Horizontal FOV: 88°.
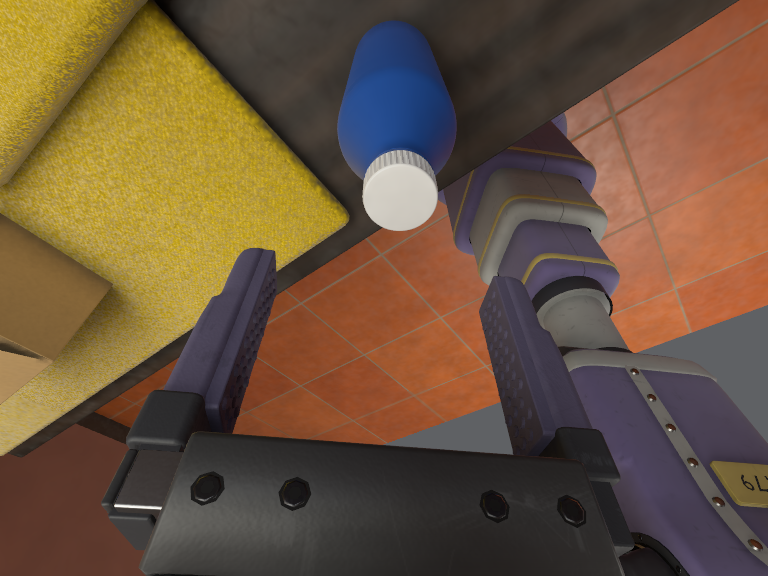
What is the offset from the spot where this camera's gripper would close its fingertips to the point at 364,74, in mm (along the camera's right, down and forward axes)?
(-11, -125, 105)

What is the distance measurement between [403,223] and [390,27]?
224 mm

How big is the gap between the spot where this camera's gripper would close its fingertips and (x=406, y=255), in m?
1.469

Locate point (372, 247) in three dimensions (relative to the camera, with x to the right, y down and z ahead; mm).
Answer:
(-45, -160, 1566)

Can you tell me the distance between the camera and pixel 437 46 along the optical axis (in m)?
0.372

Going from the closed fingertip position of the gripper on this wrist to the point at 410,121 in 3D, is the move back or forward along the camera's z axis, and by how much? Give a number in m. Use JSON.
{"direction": "forward", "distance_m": 0.079}

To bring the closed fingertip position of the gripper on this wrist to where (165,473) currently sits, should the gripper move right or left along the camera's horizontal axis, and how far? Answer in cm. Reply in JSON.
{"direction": "left", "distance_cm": 3.7}

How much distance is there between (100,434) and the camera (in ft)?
7.687

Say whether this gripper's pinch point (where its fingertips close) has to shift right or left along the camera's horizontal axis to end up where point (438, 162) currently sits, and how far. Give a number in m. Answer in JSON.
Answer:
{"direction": "right", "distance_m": 0.032}

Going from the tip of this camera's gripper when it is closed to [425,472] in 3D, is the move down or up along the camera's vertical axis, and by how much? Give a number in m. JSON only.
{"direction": "down", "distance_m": 0.033}

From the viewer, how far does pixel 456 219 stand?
922 mm

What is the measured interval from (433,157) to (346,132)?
0.056m

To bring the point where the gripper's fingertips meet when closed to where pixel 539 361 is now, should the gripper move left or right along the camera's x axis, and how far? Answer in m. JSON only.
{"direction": "right", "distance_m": 0.040}

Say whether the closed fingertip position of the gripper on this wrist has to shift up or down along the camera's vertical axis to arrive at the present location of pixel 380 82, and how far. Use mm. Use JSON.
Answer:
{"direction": "up", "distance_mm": 113}

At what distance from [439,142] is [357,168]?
50 millimetres

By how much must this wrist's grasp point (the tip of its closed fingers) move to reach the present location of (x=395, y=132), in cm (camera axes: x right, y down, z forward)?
(0.6, -7.9, 7.5)

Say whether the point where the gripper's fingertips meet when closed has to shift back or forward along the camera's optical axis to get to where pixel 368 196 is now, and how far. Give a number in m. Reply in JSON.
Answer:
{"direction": "forward", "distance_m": 0.057}

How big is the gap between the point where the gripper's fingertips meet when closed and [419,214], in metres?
0.074

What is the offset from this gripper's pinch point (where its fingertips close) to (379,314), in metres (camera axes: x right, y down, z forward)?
(-0.020, 0.123, 1.684)

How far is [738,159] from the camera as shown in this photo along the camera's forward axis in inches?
52.04
